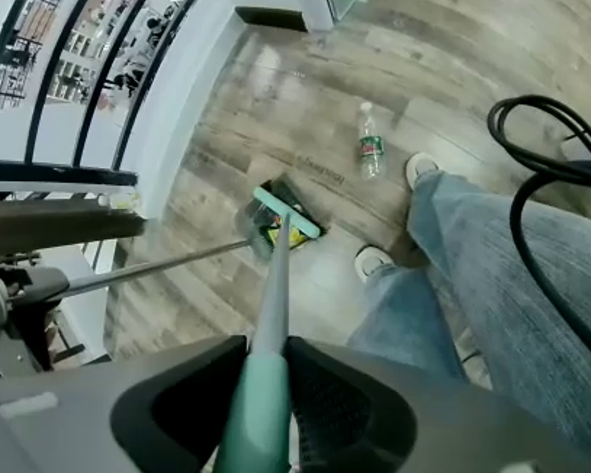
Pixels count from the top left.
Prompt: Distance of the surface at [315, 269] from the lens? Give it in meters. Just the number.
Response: 0.772

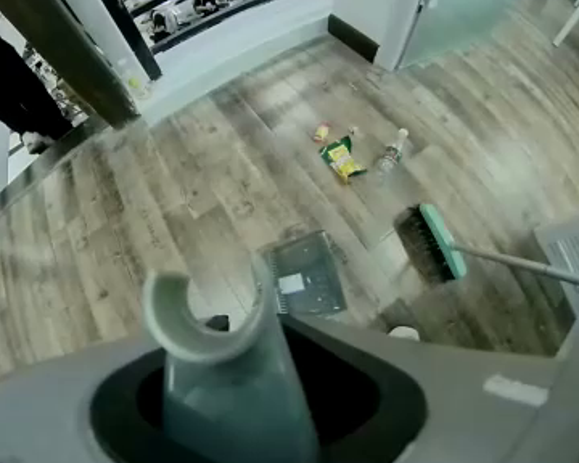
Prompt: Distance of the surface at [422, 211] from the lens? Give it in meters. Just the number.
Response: 0.730

